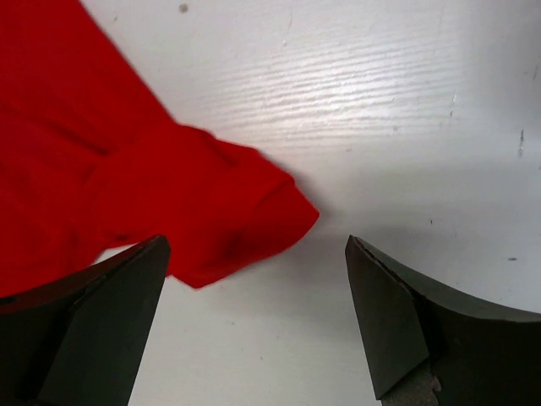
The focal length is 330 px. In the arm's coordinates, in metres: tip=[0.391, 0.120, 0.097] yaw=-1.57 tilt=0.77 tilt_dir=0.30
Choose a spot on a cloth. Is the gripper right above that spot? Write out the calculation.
Cloth: at (102, 172)
Where the gripper would land: (281, 225)
Error right in the image ≈ -0.135 m
Error up in the image ≈ 0.026 m
Image right, in the arm's axes = (cos(yaw), sin(yaw)) = (cos(-1.57), sin(-1.57)) = (0.001, -1.000)
Image up, in the arm's axes = (-sin(yaw), cos(yaw)) = (1.000, 0.001)
Move = error right × image right + error up × image up = -0.135 × (0.001, -1.000) + 0.026 × (1.000, 0.001) = (0.026, 0.135) m
Goal = tip + move = (0.391, 0.120) + (0.026, 0.135) = (0.417, 0.255) m
Length of the move = √(0.026² + 0.135²) = 0.137 m
Lined up (within 0.02 m)? 0.137 ≥ 0.02, so no
